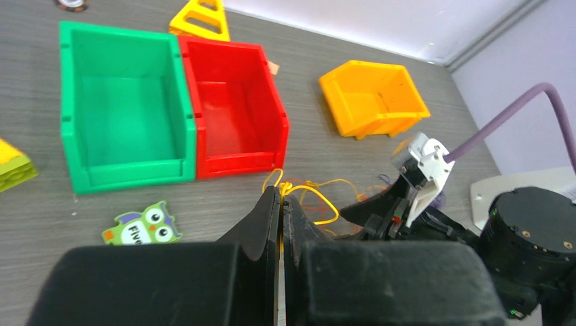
Which way should the green owl-shaped puzzle card @ (145, 227) slide to get farther from the centre of the photo, right or left?
=> left
Could the gripper sweep through the whole right half of the photo and hit the block @ (198, 20)?
=> no
